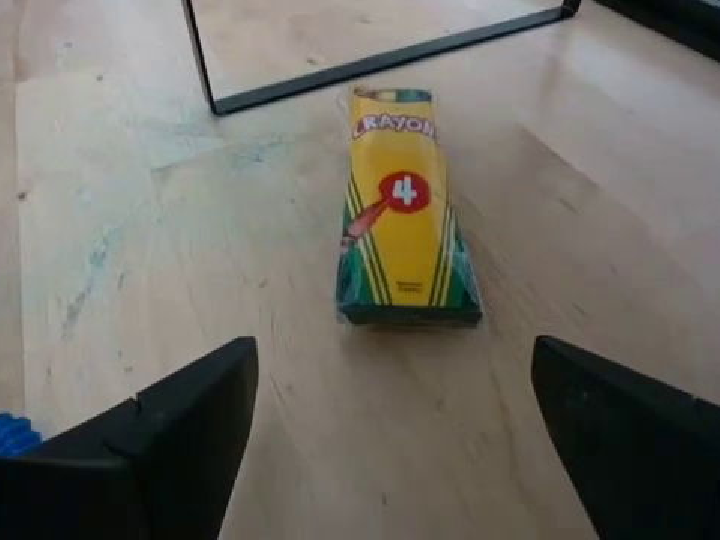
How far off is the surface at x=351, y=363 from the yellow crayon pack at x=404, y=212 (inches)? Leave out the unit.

1.7

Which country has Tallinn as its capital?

Estonia

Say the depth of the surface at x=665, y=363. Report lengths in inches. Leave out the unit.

5.0

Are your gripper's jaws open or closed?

Open

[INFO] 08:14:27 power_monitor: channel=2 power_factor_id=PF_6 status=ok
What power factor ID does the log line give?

The log line gives the power factor ID as PF_6.

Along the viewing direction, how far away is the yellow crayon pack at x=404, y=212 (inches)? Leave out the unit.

5.3

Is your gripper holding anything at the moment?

No, your gripper isn't holding anything.

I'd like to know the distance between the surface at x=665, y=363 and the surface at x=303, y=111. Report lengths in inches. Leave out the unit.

6.2

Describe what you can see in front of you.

A small yellow and green box of crayons with a red circle and the number 4 lies on a light wooden surface with some faint blue-green stains. A thin black metal frame is behind it, and part of a bumpy blue object shows at the left edge. Your two dark gripper jaws are visible at the bottom corners.

